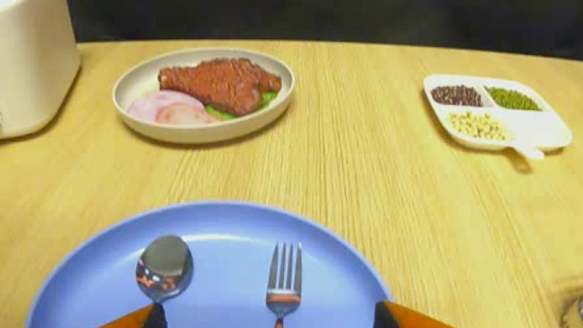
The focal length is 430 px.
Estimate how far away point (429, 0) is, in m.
0.68
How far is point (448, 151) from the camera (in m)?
0.40
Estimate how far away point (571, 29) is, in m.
0.67
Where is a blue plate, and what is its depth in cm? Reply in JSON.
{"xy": [88, 294], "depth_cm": 23.6}
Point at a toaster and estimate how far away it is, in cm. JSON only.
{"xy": [1, 41], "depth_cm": 35.0}
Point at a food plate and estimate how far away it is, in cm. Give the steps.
Pixel: (135, 84)
Edge pixels: (113, 95), (292, 95)
Span in pixels = 292 - 113 = 179 px
Real span: about 20.8 cm
Depth = focal length * real span / span in pixels = 430 * 20.8 / 179 = 50.0 cm
